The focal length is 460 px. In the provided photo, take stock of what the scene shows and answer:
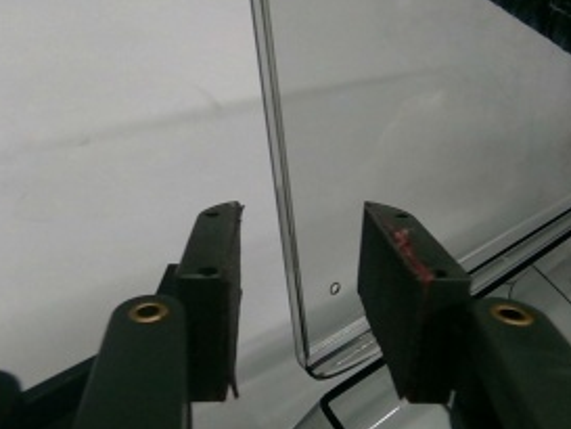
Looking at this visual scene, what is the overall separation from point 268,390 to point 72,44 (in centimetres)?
20.1

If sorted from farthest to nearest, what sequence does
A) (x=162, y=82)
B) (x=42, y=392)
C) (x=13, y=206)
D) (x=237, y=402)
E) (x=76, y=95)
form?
(x=162, y=82) → (x=76, y=95) → (x=13, y=206) → (x=237, y=402) → (x=42, y=392)

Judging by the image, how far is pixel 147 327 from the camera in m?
0.07

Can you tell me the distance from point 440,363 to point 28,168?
173 mm

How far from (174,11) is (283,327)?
21.2 cm

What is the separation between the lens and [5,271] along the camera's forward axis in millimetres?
152

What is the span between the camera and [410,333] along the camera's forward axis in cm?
7.8

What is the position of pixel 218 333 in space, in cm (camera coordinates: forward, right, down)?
(7.6, -1.1, 2.0)

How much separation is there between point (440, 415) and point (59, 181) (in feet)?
0.56

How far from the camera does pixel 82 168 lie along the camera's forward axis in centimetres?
18.7

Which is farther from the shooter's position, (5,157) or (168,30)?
(168,30)

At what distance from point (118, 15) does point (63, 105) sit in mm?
86

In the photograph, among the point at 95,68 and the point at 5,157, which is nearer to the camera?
the point at 5,157

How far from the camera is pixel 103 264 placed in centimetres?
16.4

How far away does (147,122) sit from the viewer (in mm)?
214

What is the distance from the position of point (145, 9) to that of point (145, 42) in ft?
0.12

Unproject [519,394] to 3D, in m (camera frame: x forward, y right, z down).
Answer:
(0.056, 0.028, 0.022)

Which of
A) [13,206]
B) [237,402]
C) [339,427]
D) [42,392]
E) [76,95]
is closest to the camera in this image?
[42,392]

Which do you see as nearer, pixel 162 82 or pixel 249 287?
pixel 249 287

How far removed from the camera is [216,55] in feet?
0.86

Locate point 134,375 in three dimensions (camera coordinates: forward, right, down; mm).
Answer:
(56, -19, 20)

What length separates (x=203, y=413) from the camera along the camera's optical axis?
14.2cm

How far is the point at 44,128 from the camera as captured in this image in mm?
195
